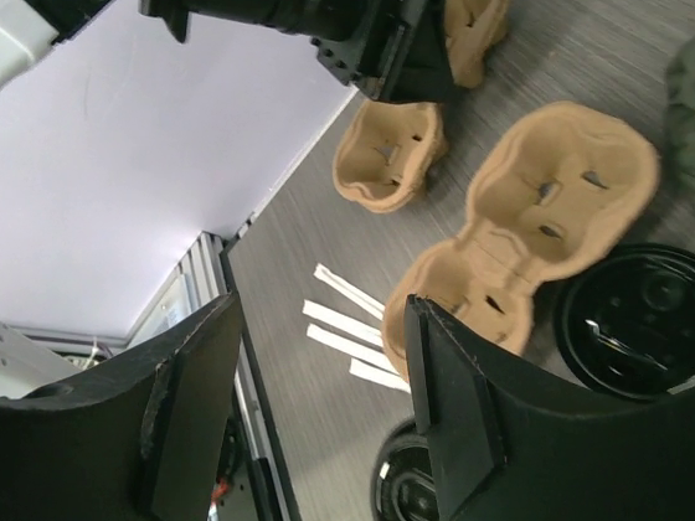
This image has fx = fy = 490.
Pixel (381, 459) lies at roughly 27.9 centimetres from the camera.
Weighing pixel (102, 22) against pixel (106, 299) for camera distance, the nearer is pixel (102, 22).
A string stretched from pixel (612, 237) to pixel (381, 459) would measure 18.0 centimetres.
Measured from the camera, pixel (286, 365) is 51.8 centimetres away.
